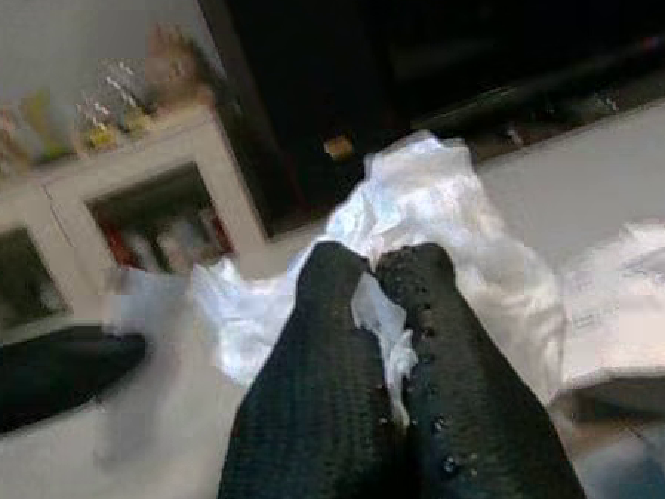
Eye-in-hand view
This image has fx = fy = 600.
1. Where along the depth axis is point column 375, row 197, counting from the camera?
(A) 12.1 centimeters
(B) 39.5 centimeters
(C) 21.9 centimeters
(A)
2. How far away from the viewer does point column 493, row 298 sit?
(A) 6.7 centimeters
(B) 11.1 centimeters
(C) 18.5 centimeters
(B)
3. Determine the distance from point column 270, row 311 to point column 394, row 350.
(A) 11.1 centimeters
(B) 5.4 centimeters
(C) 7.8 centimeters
(B)
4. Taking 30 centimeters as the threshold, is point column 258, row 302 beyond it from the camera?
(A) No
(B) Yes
(A)
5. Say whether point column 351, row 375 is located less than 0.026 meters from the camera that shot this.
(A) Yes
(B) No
(B)
